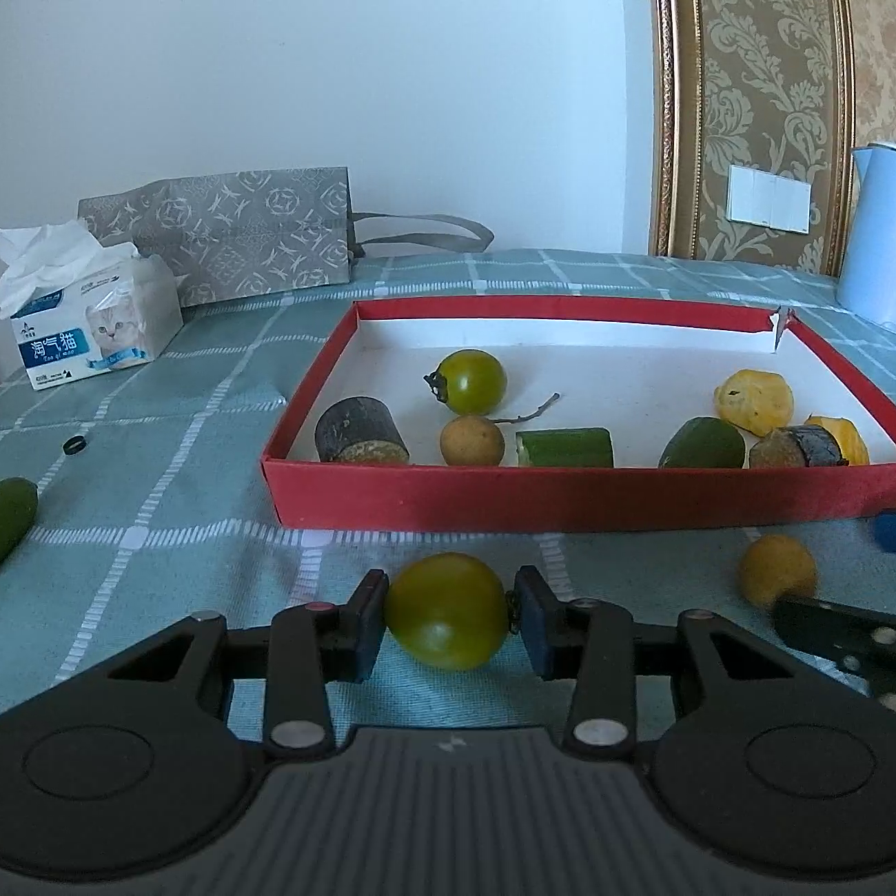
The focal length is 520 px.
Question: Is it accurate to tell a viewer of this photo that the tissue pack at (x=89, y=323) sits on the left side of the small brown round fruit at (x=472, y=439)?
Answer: yes

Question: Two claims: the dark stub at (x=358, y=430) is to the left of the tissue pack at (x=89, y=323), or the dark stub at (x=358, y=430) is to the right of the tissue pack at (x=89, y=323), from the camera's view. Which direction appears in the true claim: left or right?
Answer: right

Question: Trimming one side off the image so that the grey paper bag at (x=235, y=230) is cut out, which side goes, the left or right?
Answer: left

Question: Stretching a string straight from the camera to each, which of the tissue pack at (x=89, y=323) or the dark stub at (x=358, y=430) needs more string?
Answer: the tissue pack

